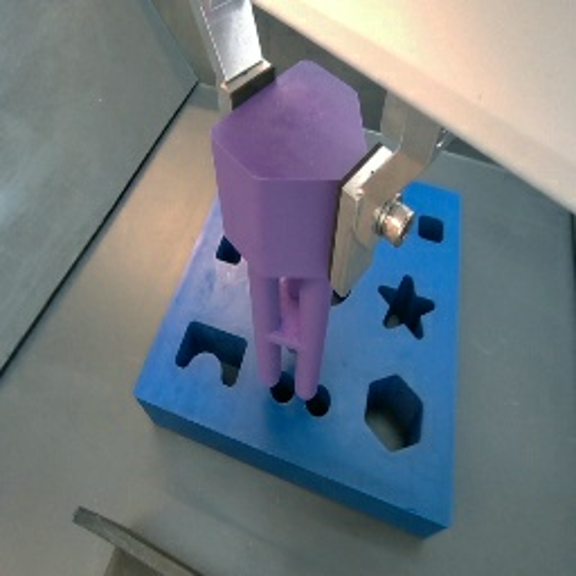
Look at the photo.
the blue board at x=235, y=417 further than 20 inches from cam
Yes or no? no
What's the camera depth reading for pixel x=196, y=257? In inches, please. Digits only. 12.2
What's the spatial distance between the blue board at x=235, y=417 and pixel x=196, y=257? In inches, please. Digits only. 4.6
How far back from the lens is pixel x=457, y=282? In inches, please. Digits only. 11.5
